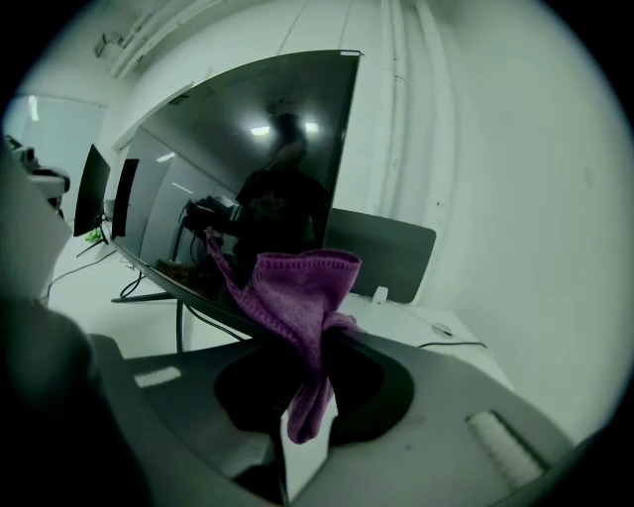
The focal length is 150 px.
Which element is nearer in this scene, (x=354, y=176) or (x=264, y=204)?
(x=264, y=204)

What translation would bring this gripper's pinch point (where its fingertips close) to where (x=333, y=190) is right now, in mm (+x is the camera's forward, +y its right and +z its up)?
(13, 21, 106)

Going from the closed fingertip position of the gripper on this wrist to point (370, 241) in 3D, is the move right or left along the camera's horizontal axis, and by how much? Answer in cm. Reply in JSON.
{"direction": "right", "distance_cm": 15.9}

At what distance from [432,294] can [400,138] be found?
0.534m

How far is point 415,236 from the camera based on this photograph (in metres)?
0.375

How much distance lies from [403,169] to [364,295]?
0.427 metres

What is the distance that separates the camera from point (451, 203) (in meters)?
0.380

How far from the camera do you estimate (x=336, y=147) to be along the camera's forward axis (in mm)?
113

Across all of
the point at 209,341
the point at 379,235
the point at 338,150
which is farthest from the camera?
the point at 379,235

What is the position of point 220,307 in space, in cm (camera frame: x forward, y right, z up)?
(13.8, -10.2, -5.8)

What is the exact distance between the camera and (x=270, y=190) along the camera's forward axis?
129 mm

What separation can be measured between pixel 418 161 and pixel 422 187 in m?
0.092

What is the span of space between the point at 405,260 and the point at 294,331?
41.3 cm

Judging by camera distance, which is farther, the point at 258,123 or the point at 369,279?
the point at 369,279

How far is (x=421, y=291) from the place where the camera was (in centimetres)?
43.1

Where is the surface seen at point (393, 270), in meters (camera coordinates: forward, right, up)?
(0.411, 0.227, -0.052)

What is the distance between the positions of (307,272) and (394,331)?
34.8 cm

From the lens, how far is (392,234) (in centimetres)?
38.5

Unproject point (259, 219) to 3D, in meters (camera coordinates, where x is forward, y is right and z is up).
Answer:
(0.132, -0.053, 0.031)

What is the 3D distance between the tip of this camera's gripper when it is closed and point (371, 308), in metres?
0.365

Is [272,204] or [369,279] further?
[369,279]

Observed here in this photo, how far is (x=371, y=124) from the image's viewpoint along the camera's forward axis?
432 millimetres

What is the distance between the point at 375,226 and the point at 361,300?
0.748ft

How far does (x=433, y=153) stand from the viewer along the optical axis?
378mm

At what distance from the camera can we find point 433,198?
15.51 inches

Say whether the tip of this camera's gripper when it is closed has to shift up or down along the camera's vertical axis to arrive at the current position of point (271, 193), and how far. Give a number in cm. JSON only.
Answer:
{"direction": "up", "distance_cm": 10.8}

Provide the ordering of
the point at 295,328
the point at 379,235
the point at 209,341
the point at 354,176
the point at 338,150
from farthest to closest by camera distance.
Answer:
the point at 354,176, the point at 379,235, the point at 209,341, the point at 338,150, the point at 295,328
